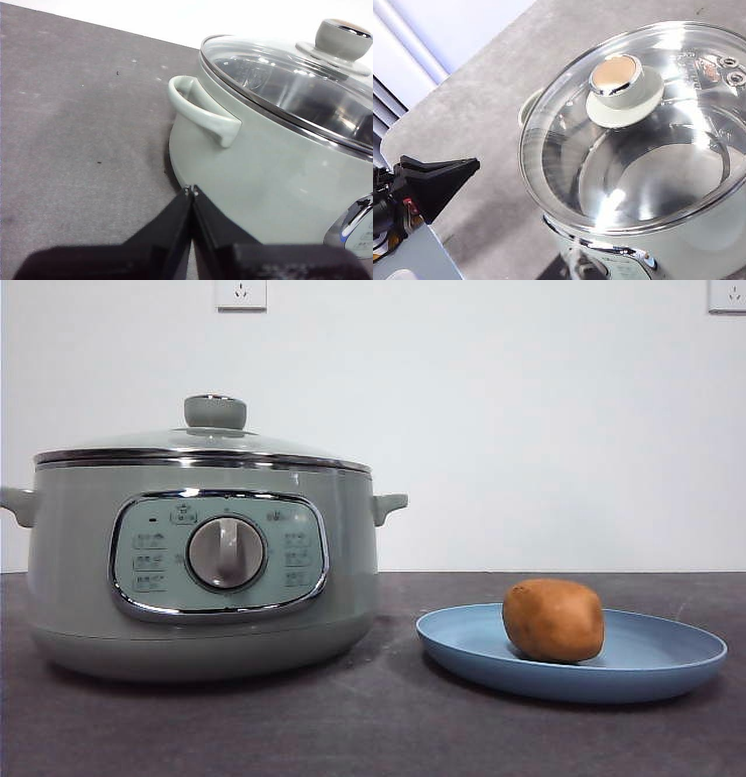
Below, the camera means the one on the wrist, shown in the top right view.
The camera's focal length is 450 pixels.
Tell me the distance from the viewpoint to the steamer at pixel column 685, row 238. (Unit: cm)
Depth: 34.6 centimeters.

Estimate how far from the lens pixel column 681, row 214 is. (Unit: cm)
It's 33.4 centimeters away.

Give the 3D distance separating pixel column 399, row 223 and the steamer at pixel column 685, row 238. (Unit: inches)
About 11.4 inches.

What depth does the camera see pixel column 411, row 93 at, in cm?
It's about 179.7 centimeters away.

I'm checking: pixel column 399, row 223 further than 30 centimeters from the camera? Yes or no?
yes

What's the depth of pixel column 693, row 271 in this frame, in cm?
That's 37.7 centimeters.

